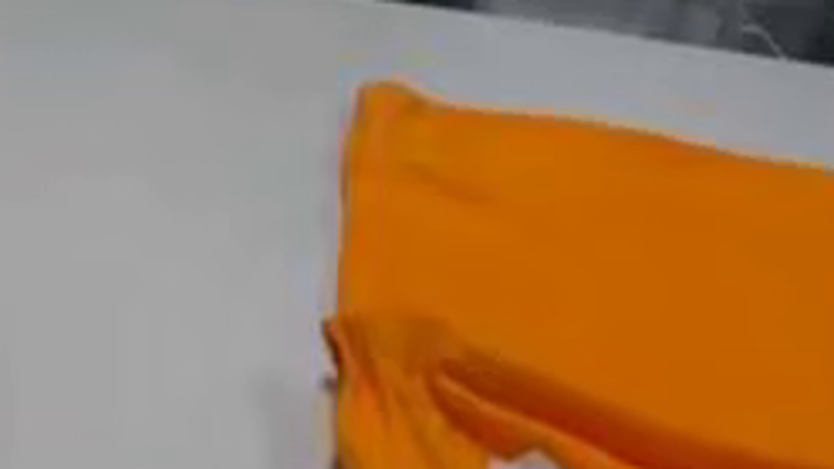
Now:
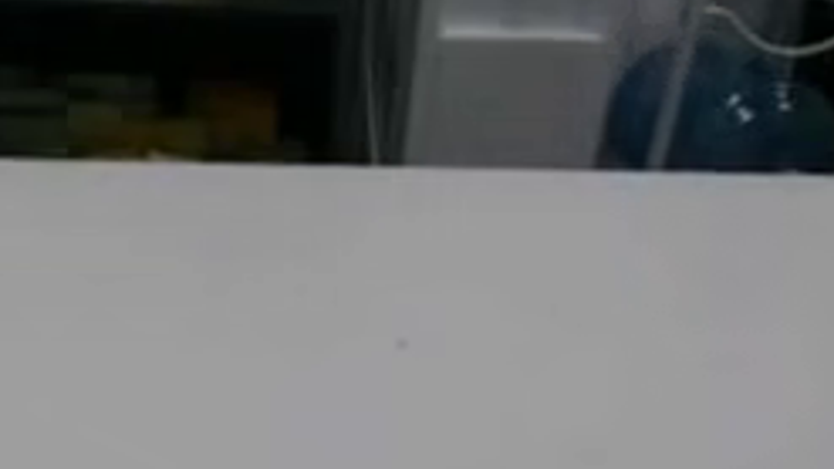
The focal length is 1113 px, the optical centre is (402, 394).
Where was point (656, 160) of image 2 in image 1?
hidden
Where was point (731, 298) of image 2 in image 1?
[644, 104]
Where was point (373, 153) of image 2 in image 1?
hidden
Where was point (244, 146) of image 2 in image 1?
hidden
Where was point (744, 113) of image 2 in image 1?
hidden
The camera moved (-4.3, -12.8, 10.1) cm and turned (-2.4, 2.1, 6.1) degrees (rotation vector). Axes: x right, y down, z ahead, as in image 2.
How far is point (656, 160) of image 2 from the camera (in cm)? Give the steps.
Match in image 1: hidden, so can't triangulate
Estimated depth ≈ 168.7 cm
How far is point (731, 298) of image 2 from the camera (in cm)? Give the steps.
Match in image 1: (644, 104)
Lens distortion: small
Without the rotation = (644, 104) rotated by (2.4, -2.1, -6.1) degrees = (570, 34)
Disparity in y = 34 − 298 = -264 px
Pixels from centre = 34 − 394 = -360 px
Depth = (focal length × move down − pixels from centre × move ahead) ÷ disparity = (1113 × (-12.8) − (-360) × 10.1) ÷ (-264) = (-14246.4 − (-3636)) ÷ (-264) = -10610.4 ÷ (-264) = 40.2 cm
